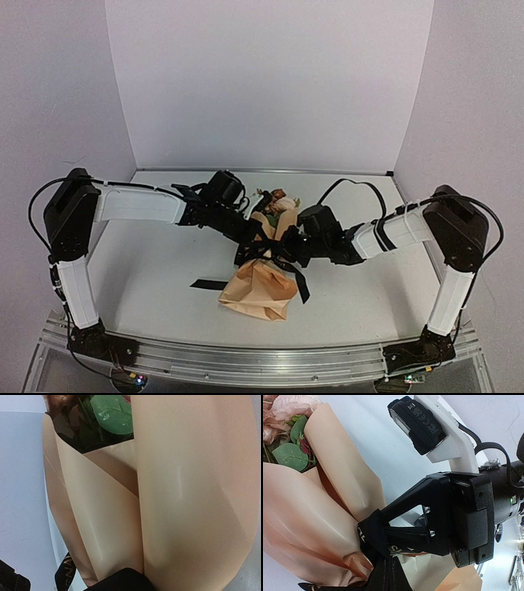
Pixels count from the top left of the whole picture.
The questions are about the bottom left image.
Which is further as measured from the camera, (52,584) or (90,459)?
(52,584)

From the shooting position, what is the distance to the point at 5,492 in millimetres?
498

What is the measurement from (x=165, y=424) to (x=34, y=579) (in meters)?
0.69

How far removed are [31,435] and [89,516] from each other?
67.2cm

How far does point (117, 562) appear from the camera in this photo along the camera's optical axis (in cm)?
10.2

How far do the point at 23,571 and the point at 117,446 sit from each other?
0.65 meters

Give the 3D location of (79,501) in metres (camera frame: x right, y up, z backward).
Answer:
(-0.032, -0.005, -0.102)

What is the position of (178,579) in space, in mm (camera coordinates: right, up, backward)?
(25, -45, -77)

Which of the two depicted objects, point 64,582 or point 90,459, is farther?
point 64,582

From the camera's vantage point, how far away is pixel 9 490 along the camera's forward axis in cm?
50.9

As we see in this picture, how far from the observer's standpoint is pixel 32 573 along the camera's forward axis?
51.7 cm

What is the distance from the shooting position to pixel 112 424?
0.11m

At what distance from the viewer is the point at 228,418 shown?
0.08 m

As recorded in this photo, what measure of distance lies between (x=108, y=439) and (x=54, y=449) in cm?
4.8

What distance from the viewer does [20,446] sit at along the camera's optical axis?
1.824 ft

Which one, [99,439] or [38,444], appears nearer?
[99,439]

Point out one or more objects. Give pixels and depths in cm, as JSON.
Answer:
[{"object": "green leaf", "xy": [112, 409], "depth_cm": 10.7}]

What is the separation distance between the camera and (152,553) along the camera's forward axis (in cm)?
8.8
